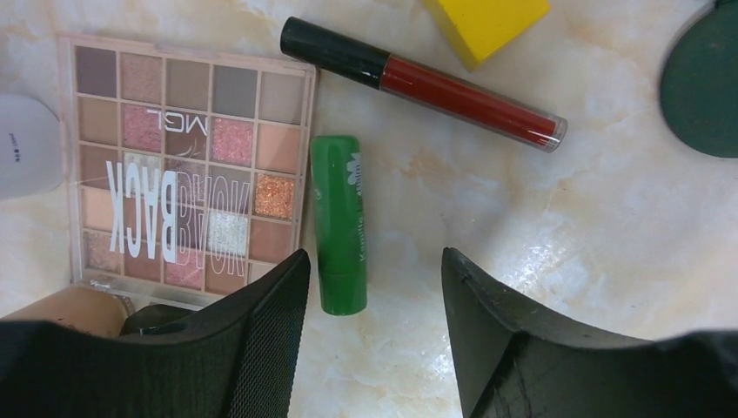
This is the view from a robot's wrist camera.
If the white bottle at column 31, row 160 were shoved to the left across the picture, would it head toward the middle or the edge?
The edge
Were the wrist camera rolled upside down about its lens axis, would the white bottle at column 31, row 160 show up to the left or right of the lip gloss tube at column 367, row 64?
Right
